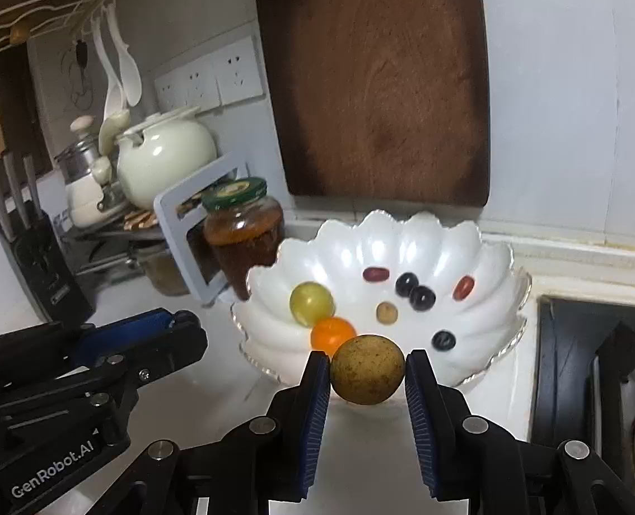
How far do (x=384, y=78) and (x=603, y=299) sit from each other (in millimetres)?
354

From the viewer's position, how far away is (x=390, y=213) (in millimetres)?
450

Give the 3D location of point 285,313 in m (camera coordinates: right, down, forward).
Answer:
(-0.036, 0.062, 0.379)

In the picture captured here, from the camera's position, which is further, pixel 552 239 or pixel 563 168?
pixel 552 239

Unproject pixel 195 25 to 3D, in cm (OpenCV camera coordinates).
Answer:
(-20.8, -36.5, 43.4)

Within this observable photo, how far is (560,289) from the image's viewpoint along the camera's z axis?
13.02 inches

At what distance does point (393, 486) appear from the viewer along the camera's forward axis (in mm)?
210

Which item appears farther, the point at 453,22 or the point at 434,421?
the point at 453,22

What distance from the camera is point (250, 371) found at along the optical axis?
34.8cm

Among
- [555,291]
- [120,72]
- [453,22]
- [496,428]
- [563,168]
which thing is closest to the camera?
[496,428]

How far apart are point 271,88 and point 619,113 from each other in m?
0.415

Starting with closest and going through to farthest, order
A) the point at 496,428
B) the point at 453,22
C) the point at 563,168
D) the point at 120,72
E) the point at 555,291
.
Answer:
1. the point at 496,428
2. the point at 453,22
3. the point at 563,168
4. the point at 555,291
5. the point at 120,72

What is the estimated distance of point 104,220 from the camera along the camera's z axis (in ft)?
1.653

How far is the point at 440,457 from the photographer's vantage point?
0.067m

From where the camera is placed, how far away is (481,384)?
0.871 feet

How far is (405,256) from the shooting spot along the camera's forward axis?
42.1 centimetres

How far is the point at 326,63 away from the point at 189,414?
16.03 inches

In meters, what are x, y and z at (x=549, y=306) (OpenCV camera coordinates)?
(0.251, 0.053, 0.312)

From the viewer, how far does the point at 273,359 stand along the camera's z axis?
0.995 ft

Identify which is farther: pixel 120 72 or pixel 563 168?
pixel 120 72

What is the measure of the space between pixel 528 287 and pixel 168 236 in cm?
39.1

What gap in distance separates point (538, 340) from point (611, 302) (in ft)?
0.383

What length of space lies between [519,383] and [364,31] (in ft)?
1.263
